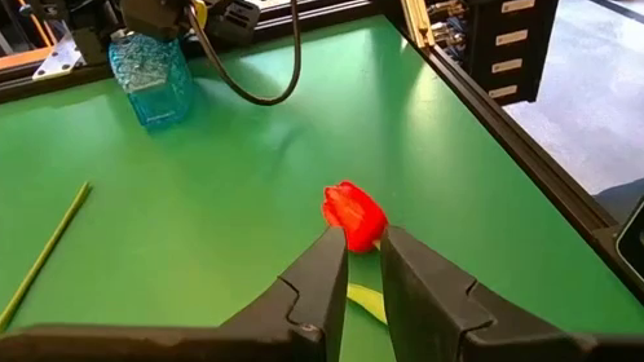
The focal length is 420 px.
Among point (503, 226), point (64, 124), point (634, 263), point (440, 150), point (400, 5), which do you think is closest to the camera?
point (634, 263)

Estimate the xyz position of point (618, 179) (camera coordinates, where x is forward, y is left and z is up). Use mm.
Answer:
(1278, -905, 7)

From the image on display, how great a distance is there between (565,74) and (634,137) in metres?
0.463

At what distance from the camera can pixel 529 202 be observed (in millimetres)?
285

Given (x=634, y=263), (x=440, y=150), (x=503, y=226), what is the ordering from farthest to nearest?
(x=440, y=150), (x=503, y=226), (x=634, y=263)

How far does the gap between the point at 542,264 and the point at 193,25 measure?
0.335m

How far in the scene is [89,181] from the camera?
0.374 meters

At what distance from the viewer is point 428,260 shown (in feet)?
0.279

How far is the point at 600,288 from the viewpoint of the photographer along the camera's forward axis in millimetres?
230

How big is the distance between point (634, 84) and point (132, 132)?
1894 millimetres

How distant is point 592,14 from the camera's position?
2.153 m

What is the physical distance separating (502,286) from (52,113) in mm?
509

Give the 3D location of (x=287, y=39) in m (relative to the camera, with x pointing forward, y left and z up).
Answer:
(0.559, 0.046, 0.190)

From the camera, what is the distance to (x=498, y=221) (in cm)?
27.7

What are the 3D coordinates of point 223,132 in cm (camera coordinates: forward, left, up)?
(40.6, 9.6, 4.7)

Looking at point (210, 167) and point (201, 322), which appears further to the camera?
point (210, 167)

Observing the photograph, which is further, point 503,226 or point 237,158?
point 237,158

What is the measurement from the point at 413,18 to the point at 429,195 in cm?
27.2

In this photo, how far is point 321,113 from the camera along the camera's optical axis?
40.9 centimetres

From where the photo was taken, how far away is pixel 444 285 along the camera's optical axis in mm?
73

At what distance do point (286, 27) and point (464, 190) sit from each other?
0.367m

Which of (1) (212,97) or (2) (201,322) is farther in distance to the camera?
(1) (212,97)

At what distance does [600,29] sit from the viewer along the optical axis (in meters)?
2.029
